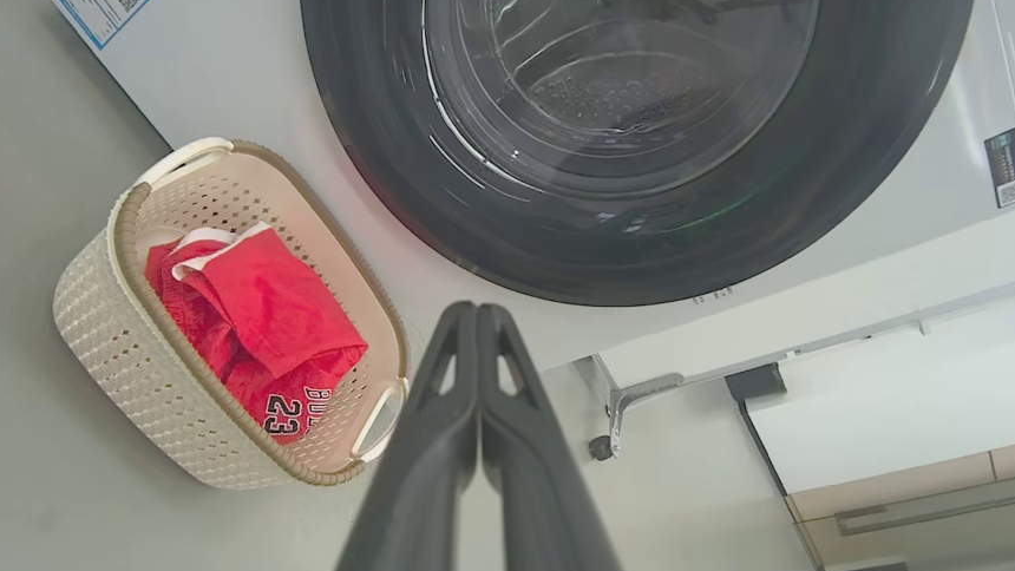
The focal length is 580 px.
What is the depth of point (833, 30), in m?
0.391
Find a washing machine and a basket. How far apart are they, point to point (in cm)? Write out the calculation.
Washing machine: at (657, 54), depth ~ 45.8 cm
Basket: at (227, 186), depth ~ 49.0 cm
Difference across the image ~ 37.0 cm
Depth difference = 49.0 - 45.8 = 3.2 cm
Total distance = sqrt(difference across the image**2 + depth difference**2) = sqrt(37.0**2 + 3.2**2) = 37.1 cm
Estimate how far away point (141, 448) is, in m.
0.472
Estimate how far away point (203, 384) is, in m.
0.380
